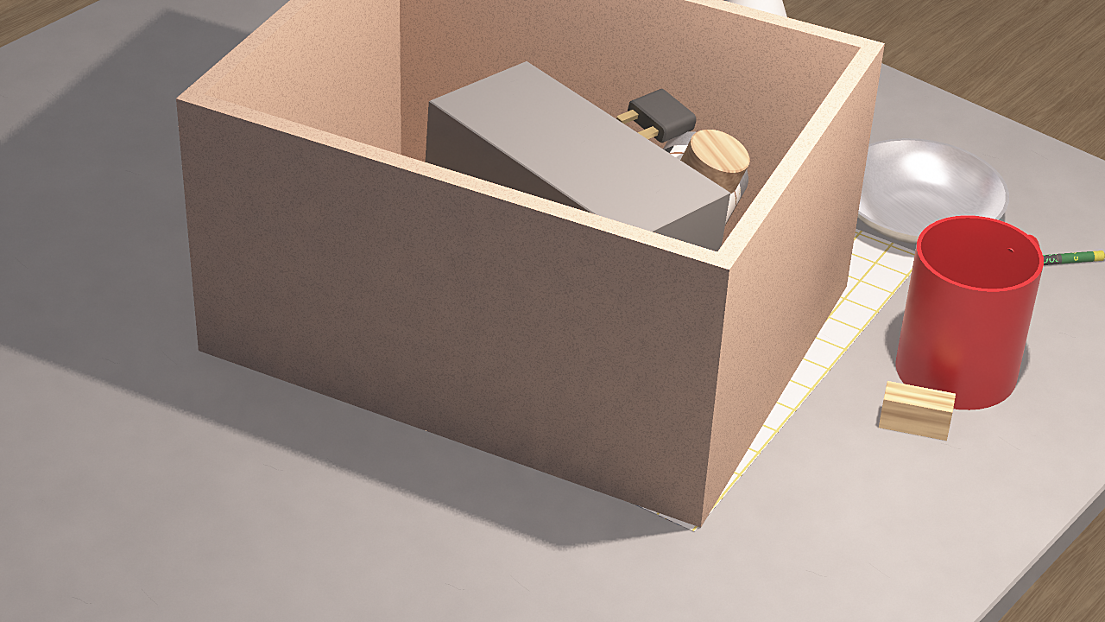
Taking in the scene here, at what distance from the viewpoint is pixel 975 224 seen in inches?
60.61

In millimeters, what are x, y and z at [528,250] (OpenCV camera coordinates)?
(-15, -39, 1357)

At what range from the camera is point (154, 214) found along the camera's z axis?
5.536 ft

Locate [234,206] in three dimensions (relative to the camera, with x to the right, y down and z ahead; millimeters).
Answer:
(-219, -72, 1453)

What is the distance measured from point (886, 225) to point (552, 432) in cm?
40.5

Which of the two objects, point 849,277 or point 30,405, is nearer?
point 30,405

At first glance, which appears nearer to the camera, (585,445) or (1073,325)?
(585,445)

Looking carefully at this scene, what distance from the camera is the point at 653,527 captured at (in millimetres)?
1430

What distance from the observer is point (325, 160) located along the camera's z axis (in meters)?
1.39

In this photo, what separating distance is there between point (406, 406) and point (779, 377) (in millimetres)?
268

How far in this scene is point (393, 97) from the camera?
1.71 metres

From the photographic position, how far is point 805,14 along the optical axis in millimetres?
3401

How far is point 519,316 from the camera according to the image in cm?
139.4

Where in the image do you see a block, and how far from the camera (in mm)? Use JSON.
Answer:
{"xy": [917, 410], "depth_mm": 1499}

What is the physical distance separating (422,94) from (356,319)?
0.30 meters

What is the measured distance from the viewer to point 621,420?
140.6 centimetres

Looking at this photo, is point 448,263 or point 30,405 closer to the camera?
point 448,263

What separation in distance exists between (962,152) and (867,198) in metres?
0.09

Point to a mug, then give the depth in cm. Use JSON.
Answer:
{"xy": [965, 320], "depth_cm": 148.7}
